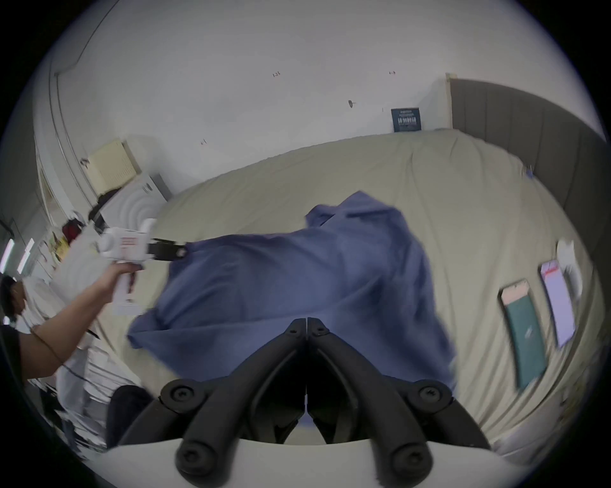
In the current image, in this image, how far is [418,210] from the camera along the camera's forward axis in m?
0.326

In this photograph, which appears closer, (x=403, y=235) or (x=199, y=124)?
(x=403, y=235)

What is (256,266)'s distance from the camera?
1.109 feet

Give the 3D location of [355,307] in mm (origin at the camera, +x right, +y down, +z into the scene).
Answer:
(69, 87, 234)

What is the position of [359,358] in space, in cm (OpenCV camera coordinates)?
(2.3, 4.9, 6.6)

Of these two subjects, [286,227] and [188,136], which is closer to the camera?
[286,227]

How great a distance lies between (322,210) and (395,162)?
1.049 ft

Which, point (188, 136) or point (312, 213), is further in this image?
point (188, 136)

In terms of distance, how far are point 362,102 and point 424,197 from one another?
78.2 cm

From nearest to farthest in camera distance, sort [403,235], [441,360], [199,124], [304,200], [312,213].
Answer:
[441,360] < [403,235] < [312,213] < [304,200] < [199,124]

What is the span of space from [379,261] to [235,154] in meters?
1.171

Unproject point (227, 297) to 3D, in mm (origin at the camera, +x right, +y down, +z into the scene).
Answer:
(-145, 99, 308)

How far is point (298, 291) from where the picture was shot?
279 millimetres

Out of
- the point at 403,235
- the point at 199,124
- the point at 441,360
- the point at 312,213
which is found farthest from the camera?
the point at 199,124

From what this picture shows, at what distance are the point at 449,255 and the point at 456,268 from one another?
0.092 ft

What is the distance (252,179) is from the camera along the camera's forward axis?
0.745 m

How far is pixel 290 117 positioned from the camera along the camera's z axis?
34.30 inches

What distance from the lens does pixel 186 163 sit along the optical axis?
1124mm

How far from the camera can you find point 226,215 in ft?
1.829

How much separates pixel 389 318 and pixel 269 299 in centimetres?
18.6

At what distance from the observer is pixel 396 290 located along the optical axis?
0.734 ft

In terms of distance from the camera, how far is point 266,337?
0.237 metres

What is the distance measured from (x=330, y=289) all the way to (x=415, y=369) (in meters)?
0.166
